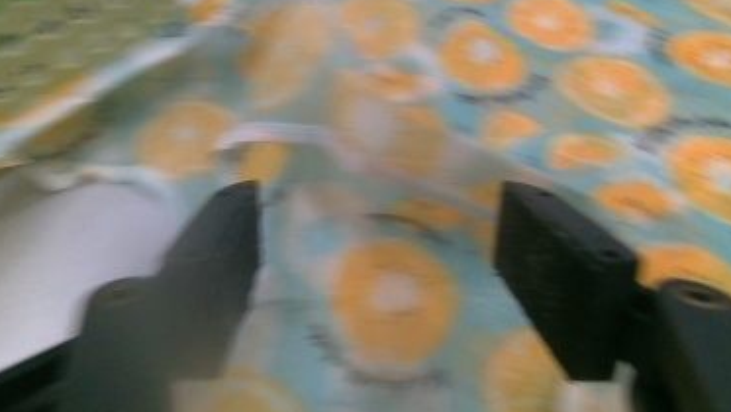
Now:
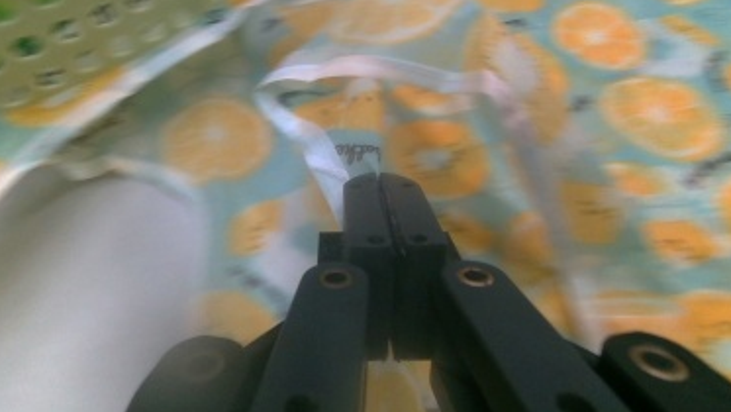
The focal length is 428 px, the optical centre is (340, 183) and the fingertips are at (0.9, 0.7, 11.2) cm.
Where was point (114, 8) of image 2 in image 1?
[60, 22]
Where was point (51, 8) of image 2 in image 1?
out of view
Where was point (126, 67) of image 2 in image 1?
[78, 79]
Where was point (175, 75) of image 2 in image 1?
[142, 87]
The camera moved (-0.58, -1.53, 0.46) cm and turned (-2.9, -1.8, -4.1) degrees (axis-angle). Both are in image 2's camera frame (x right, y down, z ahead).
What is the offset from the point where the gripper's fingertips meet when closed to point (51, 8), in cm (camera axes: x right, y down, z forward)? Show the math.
Same point in image 1: out of view, so can't triangulate
Estimated depth ≈ 14.8 cm
Right of the camera = (x - centre x) * depth / focal length = (51 - 340) * 14.8 / 428 = -10.0 cm
Down from the camera = (y - centre y) * depth / focal length = (8 - 183) * 14.8 / 428 = -6.1 cm
Offset = (right, down, depth) - fingertips = (-10.0, -6.1, 14.8) - (0.9, 0.7, 11.2) = (-10.9, -6.8, 3.6) cm
Is that point where the fingertips would close? no
